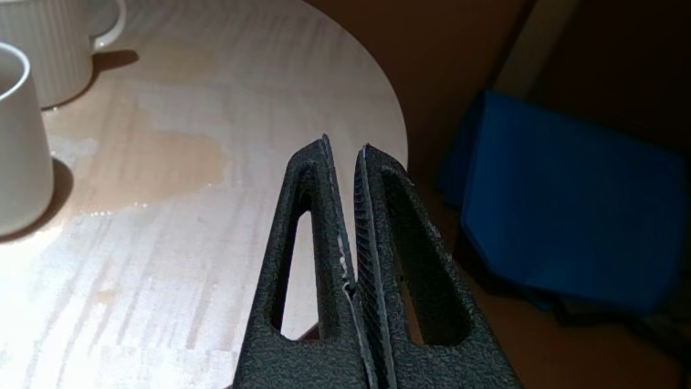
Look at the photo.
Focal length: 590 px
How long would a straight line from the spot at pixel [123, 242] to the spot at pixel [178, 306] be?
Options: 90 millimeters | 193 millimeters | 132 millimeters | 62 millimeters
62 millimeters
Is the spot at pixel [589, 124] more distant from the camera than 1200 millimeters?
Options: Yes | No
No
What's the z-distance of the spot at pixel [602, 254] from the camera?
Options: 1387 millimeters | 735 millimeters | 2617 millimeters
735 millimeters
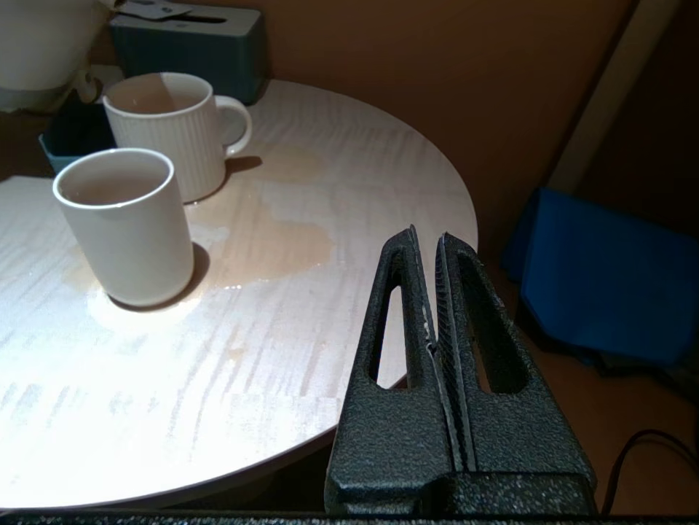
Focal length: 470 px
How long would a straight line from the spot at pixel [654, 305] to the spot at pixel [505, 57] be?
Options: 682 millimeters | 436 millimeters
436 millimeters
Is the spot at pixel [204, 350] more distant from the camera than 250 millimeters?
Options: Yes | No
Yes
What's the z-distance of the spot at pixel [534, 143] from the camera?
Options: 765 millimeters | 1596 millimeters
765 millimeters
